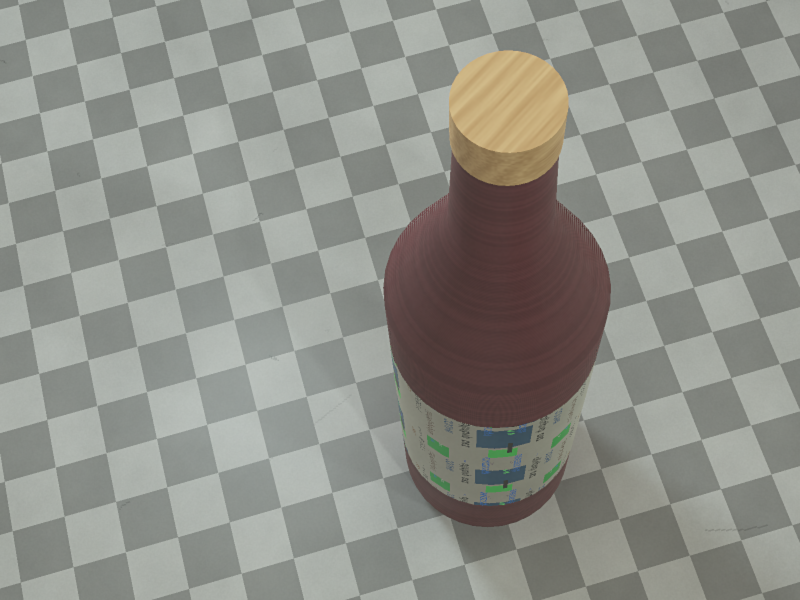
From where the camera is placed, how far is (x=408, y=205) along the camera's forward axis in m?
0.645

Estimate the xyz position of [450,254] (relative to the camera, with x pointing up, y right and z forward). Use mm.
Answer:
(14, 15, 377)

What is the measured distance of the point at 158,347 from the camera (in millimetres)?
620

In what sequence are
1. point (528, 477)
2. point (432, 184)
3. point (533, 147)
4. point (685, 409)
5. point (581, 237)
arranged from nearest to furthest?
point (533, 147) → point (581, 237) → point (528, 477) → point (685, 409) → point (432, 184)

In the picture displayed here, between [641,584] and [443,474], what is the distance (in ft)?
0.384

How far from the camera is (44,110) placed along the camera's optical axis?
0.678 meters

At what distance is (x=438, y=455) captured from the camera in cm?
49.4

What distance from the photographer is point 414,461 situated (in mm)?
543

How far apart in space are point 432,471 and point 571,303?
0.153 m

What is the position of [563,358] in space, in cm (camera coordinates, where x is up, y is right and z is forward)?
(-1.9, 5.2, 40.4)

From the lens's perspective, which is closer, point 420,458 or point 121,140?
point 420,458

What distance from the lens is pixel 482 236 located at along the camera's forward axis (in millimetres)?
356

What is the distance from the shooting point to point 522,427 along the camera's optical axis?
0.443 metres

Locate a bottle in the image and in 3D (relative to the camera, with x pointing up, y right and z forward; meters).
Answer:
(496, 303), at (-0.001, 0.029, 0.380)

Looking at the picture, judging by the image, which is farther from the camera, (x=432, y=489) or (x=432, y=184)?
(x=432, y=184)

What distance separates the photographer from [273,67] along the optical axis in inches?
26.86

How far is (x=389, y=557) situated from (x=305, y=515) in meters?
0.044

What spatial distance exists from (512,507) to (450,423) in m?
0.117
